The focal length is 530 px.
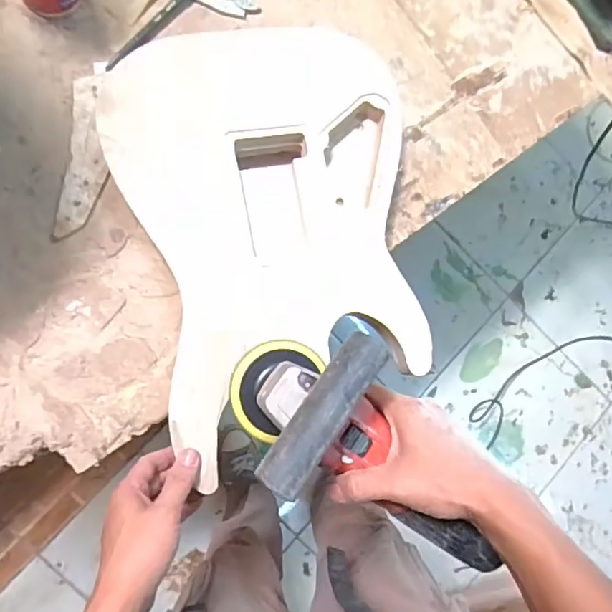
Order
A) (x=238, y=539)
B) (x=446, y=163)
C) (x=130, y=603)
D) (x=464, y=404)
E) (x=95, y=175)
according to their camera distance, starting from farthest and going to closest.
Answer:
(x=464, y=404), (x=238, y=539), (x=446, y=163), (x=95, y=175), (x=130, y=603)

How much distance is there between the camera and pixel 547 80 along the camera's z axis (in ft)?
2.110

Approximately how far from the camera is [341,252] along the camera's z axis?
0.547 metres

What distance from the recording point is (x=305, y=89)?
55.2cm

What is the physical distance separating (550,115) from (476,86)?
95mm

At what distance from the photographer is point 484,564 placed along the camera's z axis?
0.443 meters

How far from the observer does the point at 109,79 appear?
517 millimetres

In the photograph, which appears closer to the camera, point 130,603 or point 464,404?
point 130,603

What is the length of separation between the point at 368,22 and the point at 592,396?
114.8 centimetres

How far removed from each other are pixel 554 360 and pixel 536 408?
133mm

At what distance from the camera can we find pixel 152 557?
424mm

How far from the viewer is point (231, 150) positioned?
1.758 ft

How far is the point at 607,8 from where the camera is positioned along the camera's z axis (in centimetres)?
62.2

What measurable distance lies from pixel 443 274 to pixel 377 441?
987mm

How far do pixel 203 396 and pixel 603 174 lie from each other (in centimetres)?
132.4

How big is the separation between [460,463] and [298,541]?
3.114ft

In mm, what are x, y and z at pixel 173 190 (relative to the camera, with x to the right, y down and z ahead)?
(-130, -113, 524)

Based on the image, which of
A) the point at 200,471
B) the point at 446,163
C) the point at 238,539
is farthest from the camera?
the point at 238,539

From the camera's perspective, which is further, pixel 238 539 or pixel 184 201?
pixel 238 539

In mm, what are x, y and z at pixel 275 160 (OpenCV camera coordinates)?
(-31, -149, 547)

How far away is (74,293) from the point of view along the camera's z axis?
54.3 cm

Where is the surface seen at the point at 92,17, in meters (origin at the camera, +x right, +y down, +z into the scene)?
(-0.228, -0.309, 0.573)

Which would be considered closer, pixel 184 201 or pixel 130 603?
pixel 130 603
